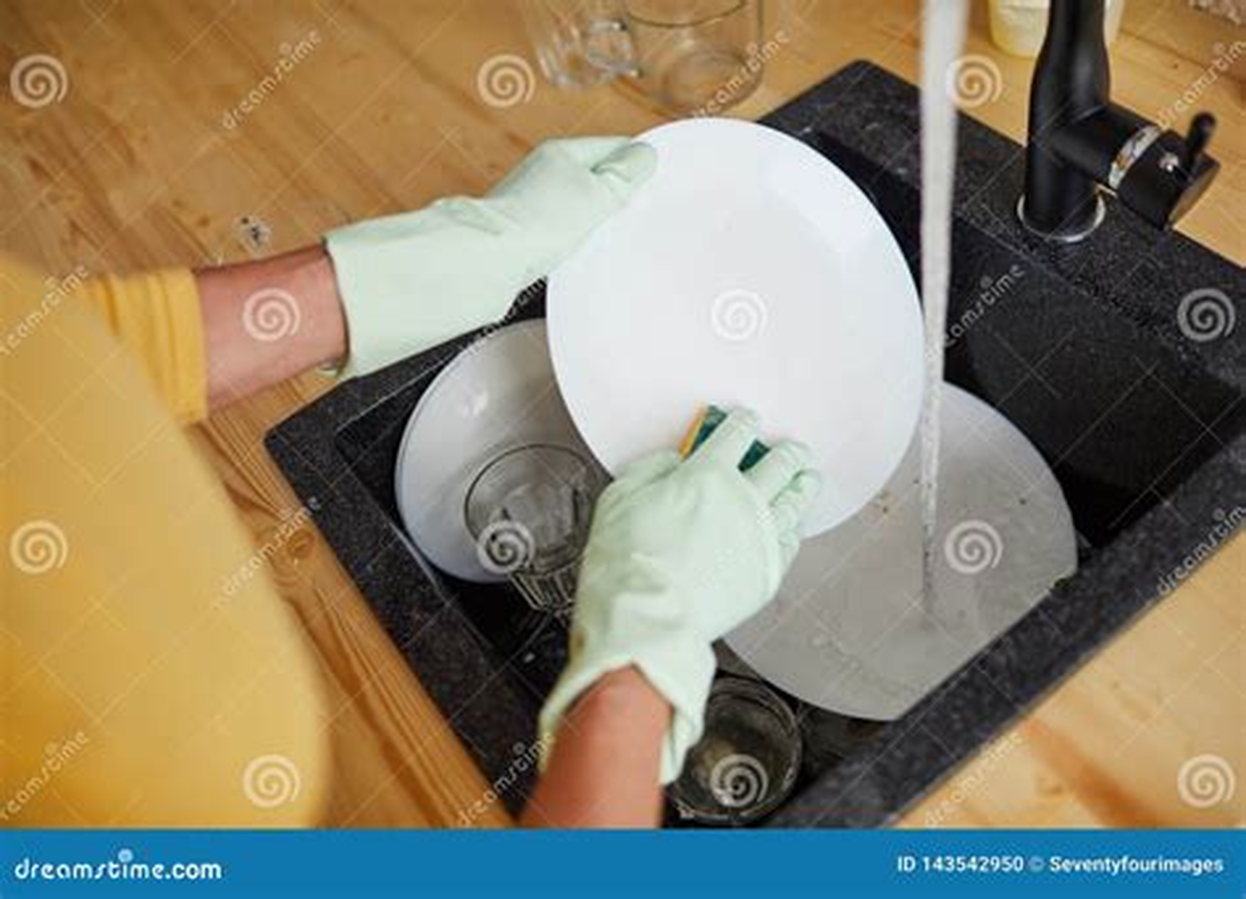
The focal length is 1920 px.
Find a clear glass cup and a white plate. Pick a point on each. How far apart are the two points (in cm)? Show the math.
Clear glass cup: pixel (534, 519), depth ≈ 118.5 cm
White plate: pixel (745, 308), depth ≈ 116.3 cm
Difference across the image ≈ 18.2 cm
Depth difference = 118.5 − 116.3 = 2.2 cm
Distance = √(difference across the image² + depth difference²) = √(18.2² + 2.2²) = 18.3 cm
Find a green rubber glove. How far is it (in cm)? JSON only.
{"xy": [682, 571], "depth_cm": 104.1}
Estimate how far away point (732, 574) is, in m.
1.055
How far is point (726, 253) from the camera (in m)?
1.163
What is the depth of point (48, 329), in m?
1.024
